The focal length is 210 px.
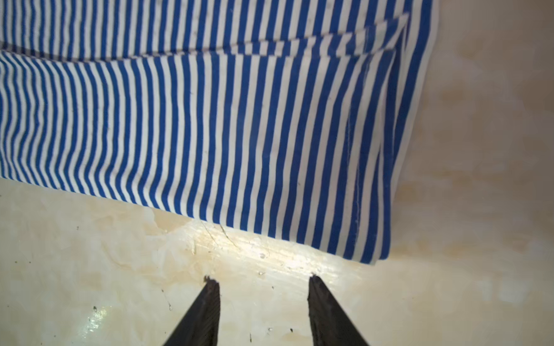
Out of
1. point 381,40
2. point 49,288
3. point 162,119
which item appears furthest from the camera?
point 49,288

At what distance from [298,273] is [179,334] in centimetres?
9.3

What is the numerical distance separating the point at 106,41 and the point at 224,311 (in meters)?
0.203

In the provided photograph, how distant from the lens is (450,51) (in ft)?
0.385

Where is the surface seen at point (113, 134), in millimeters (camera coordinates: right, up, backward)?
(-123, 27, -150)

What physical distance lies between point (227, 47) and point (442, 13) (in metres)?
0.119

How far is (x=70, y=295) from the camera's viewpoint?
17.6cm

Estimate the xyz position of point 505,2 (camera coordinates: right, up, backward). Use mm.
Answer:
(113, 80, -112)

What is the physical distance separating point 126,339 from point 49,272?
0.296 feet

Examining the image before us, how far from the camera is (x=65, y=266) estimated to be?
0.569 ft

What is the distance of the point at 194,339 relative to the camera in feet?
0.207

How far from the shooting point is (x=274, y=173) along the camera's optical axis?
0.137 meters

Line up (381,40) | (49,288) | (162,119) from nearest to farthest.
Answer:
1. (381,40)
2. (162,119)
3. (49,288)

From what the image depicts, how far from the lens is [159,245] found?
0.157 metres

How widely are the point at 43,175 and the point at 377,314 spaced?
272mm

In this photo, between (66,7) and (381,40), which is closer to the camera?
(381,40)

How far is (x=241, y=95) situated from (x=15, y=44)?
0.194m

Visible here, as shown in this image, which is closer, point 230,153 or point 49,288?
point 230,153

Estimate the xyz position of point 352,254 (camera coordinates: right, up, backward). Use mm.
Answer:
(47, -48, -137)

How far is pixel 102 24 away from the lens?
5.56 inches

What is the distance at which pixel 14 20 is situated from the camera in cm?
15.1

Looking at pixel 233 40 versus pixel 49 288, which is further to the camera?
pixel 49 288

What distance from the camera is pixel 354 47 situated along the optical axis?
0.123 meters
